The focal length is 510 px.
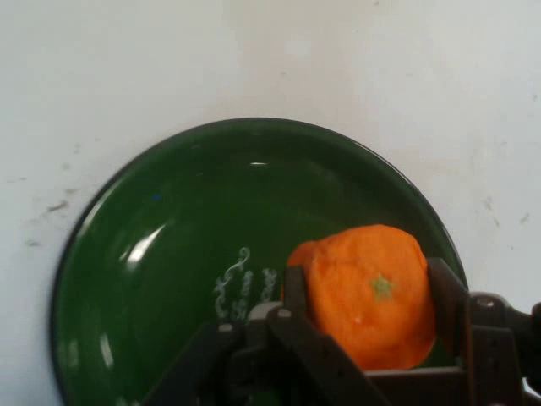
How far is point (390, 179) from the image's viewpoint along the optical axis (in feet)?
0.998

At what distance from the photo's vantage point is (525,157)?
352 millimetres

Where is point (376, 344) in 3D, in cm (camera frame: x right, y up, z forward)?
(3.2, -4.3, 15.7)

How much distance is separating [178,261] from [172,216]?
1.11 inches

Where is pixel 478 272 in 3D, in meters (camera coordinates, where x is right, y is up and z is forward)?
(0.129, -0.044, 0.321)

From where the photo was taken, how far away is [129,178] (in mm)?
294

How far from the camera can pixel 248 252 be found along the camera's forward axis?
313 millimetres

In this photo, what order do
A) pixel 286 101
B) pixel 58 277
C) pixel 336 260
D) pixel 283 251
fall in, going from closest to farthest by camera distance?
1. pixel 336 260
2. pixel 58 277
3. pixel 283 251
4. pixel 286 101

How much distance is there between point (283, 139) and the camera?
31.4 centimetres

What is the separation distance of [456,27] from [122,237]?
0.939 ft

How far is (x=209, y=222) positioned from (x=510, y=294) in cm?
19.1

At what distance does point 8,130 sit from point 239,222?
0.526 ft

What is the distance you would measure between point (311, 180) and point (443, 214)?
8.9 centimetres

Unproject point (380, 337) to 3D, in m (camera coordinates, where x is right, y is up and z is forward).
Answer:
(0.034, -0.041, 0.157)

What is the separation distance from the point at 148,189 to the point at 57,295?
7.7 centimetres

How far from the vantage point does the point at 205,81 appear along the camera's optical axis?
1.164 ft

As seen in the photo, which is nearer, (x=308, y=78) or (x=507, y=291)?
(x=507, y=291)

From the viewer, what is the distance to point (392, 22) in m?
0.385

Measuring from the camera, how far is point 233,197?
32.2 centimetres

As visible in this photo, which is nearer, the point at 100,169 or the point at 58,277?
the point at 58,277

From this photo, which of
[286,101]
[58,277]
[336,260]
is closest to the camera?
[336,260]

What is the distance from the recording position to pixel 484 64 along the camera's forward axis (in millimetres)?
377

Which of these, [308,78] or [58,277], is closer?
[58,277]
